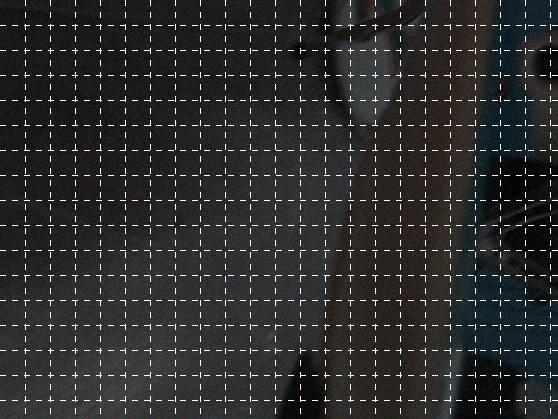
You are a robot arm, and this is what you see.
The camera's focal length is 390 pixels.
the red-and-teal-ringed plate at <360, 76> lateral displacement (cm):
right: 3.4
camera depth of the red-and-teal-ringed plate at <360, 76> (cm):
47.7
